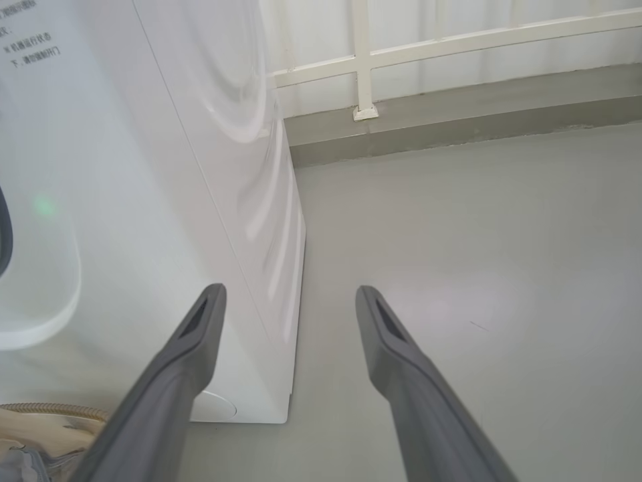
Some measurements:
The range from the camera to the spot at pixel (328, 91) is 101.2 centimetres.
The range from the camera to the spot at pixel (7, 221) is 22.7 centimetres.
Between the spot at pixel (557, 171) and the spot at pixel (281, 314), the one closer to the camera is the spot at pixel (281, 314).
